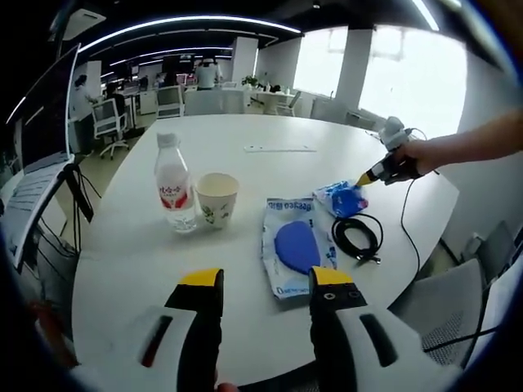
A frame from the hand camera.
> Depth reading at the paper cup? Reply in plain English.
That's 0.247m.
> how long the paper cup is? Reply in plain English.
My estimate is 0.089m.
> Work out how far the round white table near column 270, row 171 is from the paper cup near column 216, row 197. Reply in plain English.
They're about 0.260m apart.
